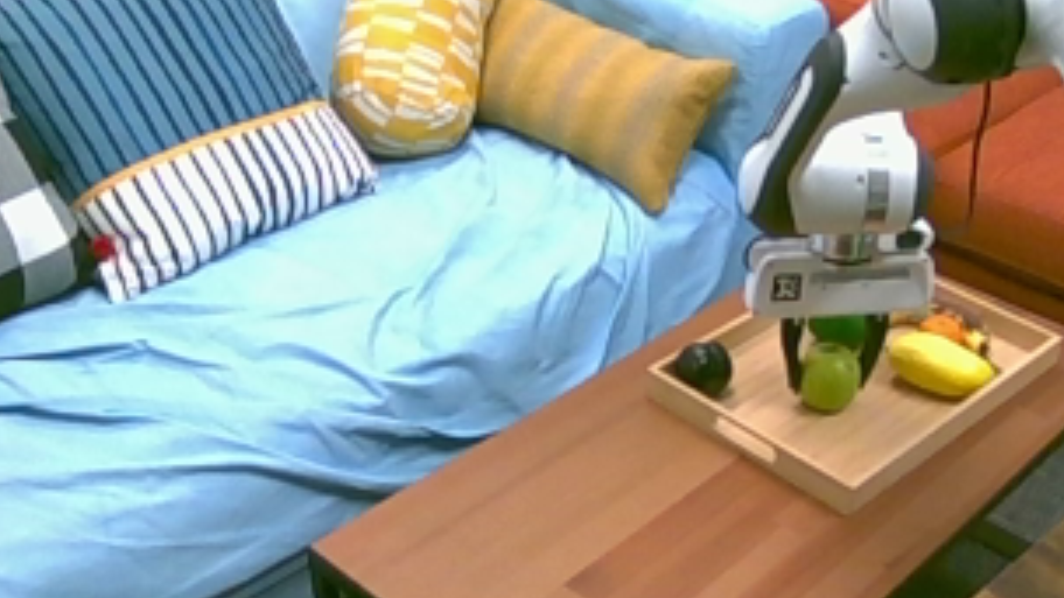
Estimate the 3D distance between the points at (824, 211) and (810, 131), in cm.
11.1
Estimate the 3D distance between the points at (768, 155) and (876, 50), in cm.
18.2
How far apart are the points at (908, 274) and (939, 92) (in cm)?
37.0
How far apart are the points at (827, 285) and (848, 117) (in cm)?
31.4
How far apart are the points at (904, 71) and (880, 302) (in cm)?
40.4
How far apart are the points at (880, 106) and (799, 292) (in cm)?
33.6
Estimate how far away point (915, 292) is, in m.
1.475
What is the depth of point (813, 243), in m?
1.431
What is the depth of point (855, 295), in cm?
146.8
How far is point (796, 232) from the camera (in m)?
1.303
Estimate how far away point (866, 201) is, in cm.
128.8
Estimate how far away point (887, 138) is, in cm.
130.5
